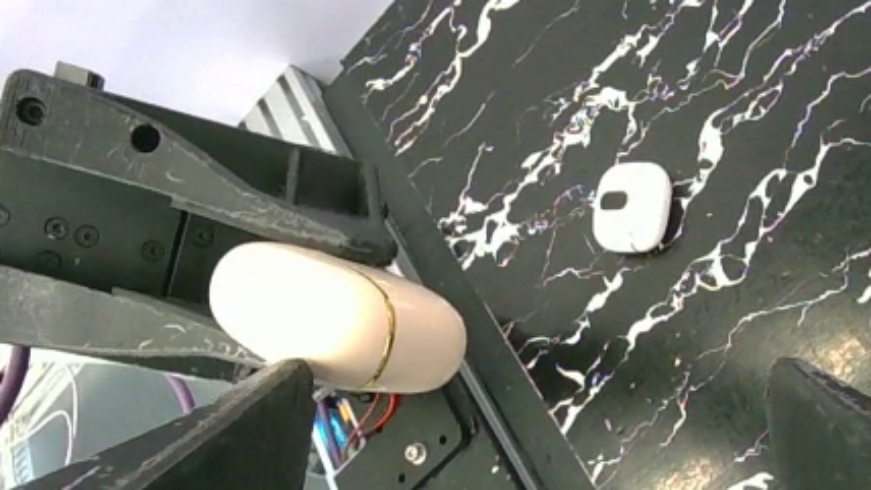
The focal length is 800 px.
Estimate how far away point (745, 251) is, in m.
0.438
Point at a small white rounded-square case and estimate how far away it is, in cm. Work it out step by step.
Location: (633, 206)
Opposite edges: (632, 161), (632, 255)
Apparent size = 255 - 161 = 94 px
Real size ≈ 5.5 cm
Depth = focal length · real size / apparent size = 800 · 5.5 / 94 = 46.8 cm
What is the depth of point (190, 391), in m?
0.668
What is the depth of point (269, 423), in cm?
12.6
